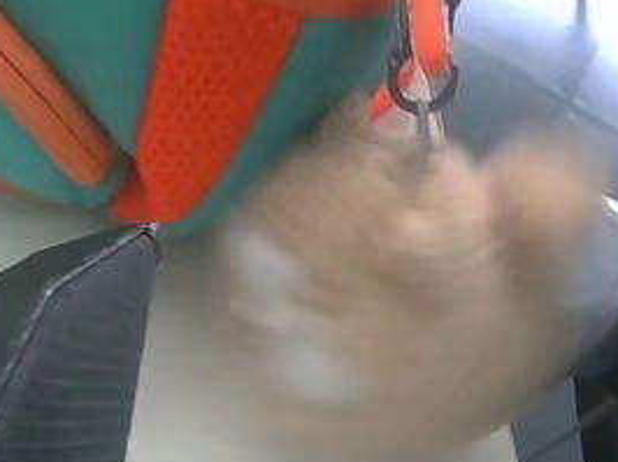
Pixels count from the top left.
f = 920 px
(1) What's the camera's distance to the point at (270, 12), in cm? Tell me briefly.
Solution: 17.6 centimetres.
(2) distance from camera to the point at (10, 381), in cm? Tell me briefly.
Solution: Estimated at 6.8 centimetres.
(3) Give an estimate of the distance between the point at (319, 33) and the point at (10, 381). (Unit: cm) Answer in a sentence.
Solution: It's about 12.5 centimetres.
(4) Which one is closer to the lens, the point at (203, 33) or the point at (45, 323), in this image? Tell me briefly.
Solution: Should be the point at (45, 323).
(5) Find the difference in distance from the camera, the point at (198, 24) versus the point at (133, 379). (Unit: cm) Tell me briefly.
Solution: By about 8.0 centimetres.
